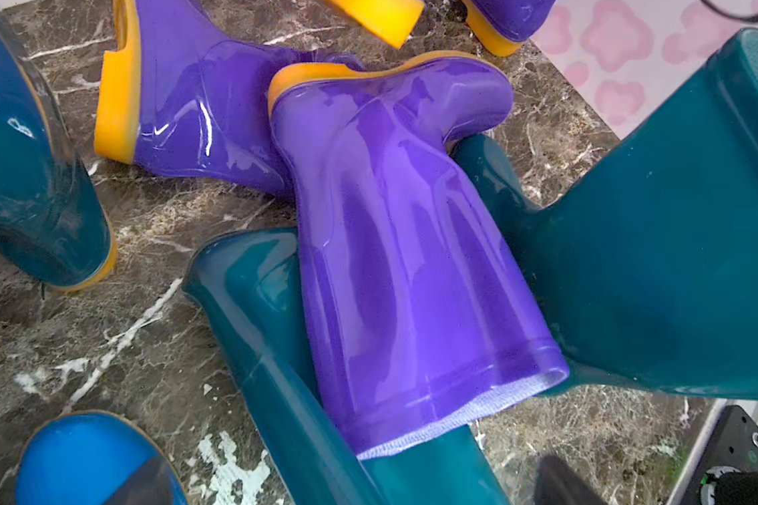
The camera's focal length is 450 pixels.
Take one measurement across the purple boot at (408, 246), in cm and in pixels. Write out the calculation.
True span ≈ 13.2 cm
Endpoints: (300, 268), (497, 229)
Span in pixels = √((497 − 300)² + (268 − 229)²) = 201 px
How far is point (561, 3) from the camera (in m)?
0.626
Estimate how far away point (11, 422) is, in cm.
29.9
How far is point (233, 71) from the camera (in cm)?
37.9
